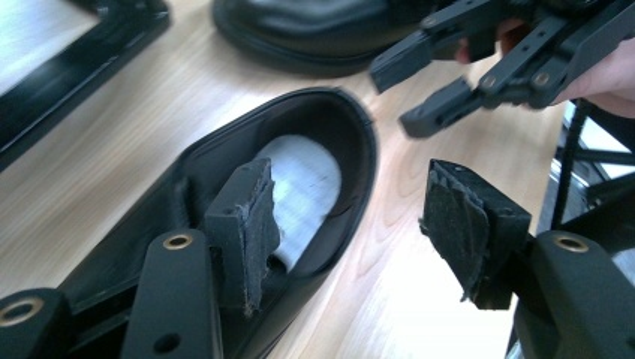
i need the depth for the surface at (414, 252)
The depth of the surface at (414, 252) is 0.251 m.
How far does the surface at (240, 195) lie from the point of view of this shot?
The camera depth at the surface at (240, 195) is 0.080 m.
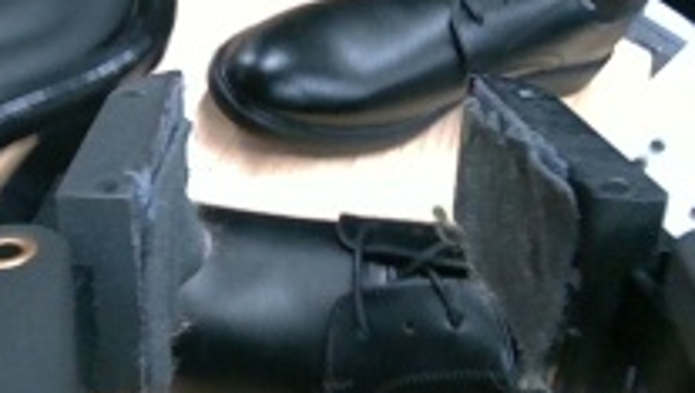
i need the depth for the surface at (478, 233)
The depth of the surface at (478, 233) is 0.110 m.
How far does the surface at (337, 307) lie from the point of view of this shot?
The camera depth at the surface at (337, 307) is 0.291 m.
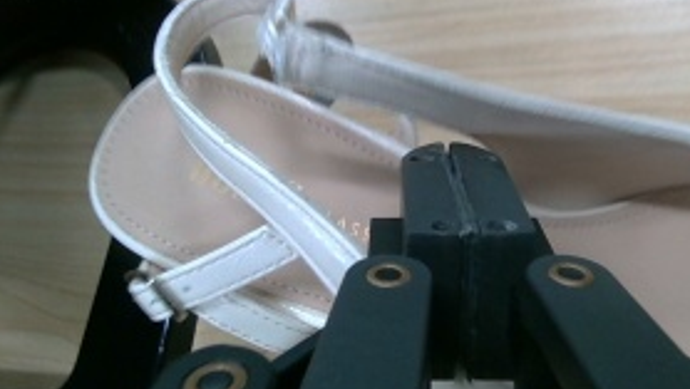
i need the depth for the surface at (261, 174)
The depth of the surface at (261, 174) is 0.138 m.
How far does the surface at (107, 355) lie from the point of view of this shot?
The camera depth at the surface at (107, 355) is 0.199 m.
